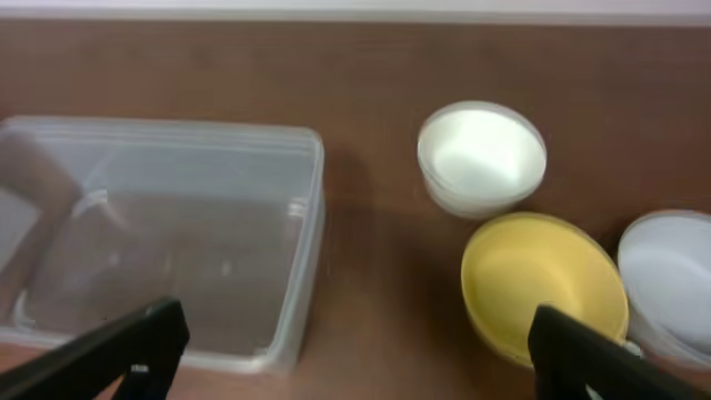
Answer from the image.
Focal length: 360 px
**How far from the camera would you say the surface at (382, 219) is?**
It's 36.3 cm away.

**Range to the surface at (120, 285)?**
The depth is 34.5 cm.

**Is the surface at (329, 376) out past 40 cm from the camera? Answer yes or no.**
no

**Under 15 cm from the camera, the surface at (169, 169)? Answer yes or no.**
no

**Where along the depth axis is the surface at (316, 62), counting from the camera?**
About 50.3 cm.

